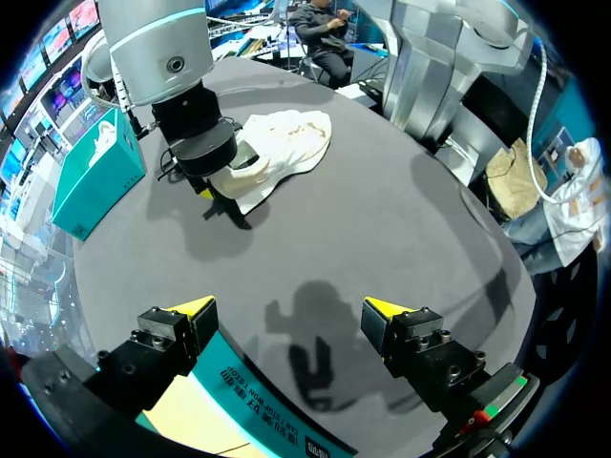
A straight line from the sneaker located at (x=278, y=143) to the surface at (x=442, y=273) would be 37.6 cm long.
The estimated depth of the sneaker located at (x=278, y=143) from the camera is 30.4 cm.
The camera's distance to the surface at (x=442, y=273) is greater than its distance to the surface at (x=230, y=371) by 10.8 cm.
